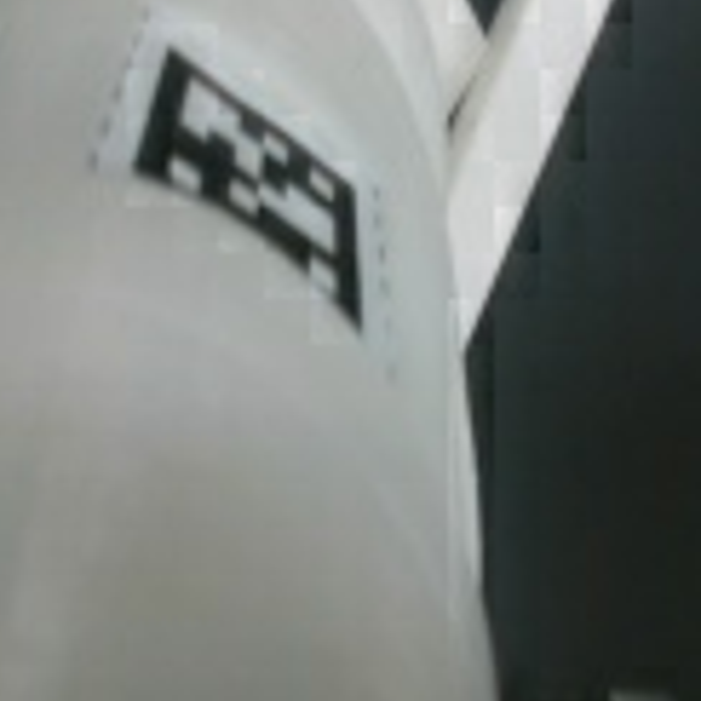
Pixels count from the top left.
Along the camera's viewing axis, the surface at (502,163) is 26.6 cm out.
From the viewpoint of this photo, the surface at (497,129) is 26.5 cm away.
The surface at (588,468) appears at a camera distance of 30.8 cm.
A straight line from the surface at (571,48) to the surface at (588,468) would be 8.8 cm long.
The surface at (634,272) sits 29.8 cm from the camera.
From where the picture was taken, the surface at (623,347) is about 30.2 cm away.
